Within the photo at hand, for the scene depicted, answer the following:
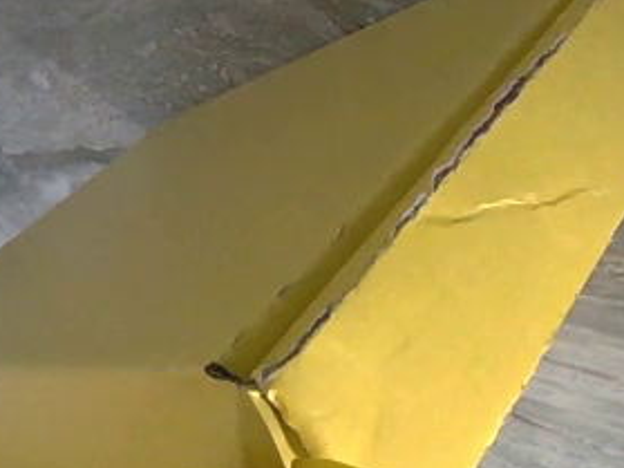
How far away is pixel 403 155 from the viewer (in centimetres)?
11.8

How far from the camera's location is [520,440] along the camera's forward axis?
1.107 feet

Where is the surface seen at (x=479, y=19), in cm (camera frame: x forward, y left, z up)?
(16.2, -3.1, 4.0)

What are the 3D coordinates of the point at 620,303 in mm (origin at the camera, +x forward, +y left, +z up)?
(253, -86, -19)

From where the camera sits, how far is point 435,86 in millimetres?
139

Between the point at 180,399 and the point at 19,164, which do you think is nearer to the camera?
the point at 180,399

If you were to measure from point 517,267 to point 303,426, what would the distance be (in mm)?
44

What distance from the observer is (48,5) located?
0.314 meters

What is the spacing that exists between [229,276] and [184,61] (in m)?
0.188

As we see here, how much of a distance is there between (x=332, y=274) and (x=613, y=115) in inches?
2.58

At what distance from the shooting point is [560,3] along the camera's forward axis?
0.467 feet

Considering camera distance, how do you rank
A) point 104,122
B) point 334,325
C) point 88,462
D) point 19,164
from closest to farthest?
1. point 334,325
2. point 88,462
3. point 104,122
4. point 19,164

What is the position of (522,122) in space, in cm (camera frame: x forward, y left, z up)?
(12.3, -2.9, 1.6)

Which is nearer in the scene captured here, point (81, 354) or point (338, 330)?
point (338, 330)

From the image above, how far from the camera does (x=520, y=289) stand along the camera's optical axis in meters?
0.124

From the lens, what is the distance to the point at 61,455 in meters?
0.129

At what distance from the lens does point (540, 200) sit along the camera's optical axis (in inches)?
5.01

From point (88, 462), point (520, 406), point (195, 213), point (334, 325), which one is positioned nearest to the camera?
point (334, 325)

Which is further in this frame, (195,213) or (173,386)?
(195,213)

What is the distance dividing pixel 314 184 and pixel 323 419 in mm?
44

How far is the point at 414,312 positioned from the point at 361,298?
0.010 metres

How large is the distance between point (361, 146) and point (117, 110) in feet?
0.739

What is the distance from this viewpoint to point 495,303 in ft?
0.393
